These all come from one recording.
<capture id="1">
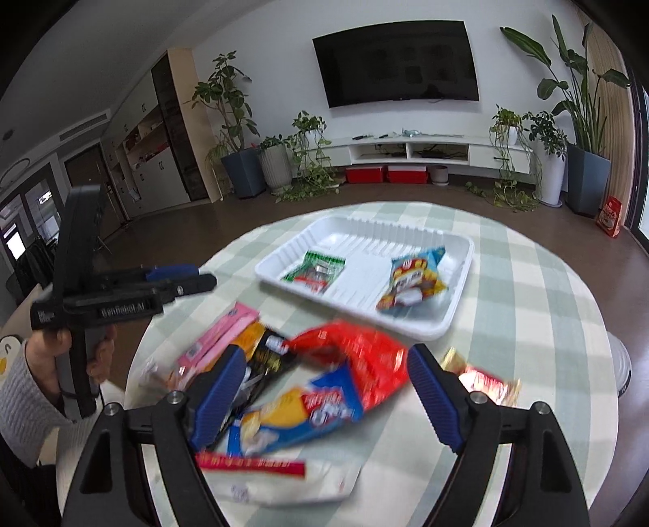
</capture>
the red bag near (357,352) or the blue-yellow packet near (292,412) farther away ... the red bag
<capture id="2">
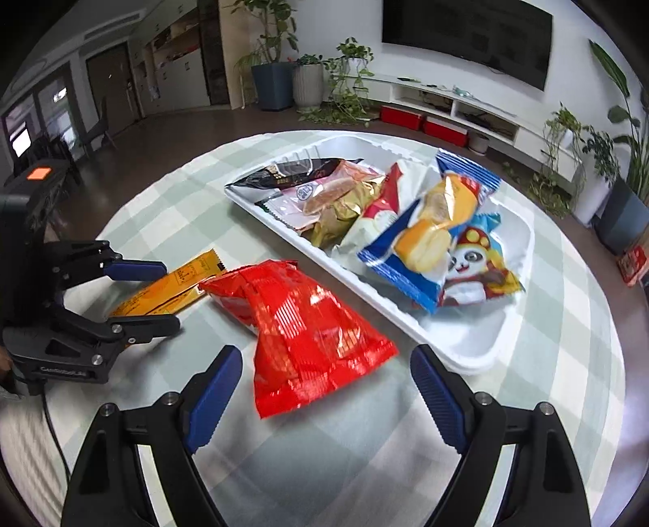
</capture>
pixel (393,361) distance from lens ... 15 cm
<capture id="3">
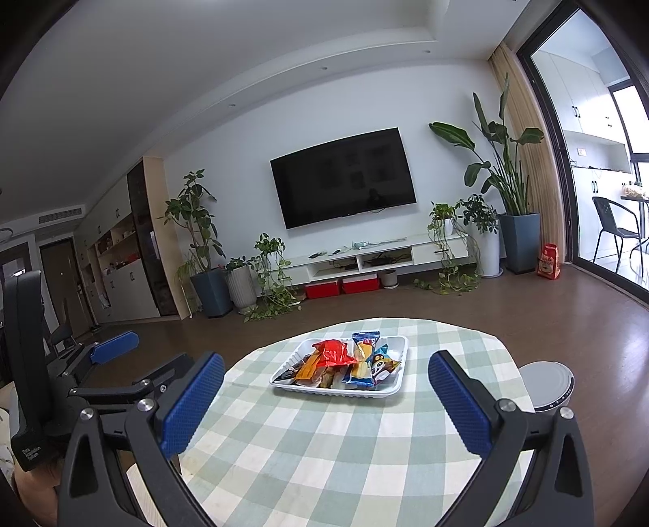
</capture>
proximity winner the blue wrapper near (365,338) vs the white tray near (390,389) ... the white tray
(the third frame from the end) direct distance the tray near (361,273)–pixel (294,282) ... 10 cm
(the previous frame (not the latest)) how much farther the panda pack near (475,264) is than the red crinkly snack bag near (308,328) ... 3 cm
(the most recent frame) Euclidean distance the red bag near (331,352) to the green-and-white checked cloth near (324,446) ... 18 cm
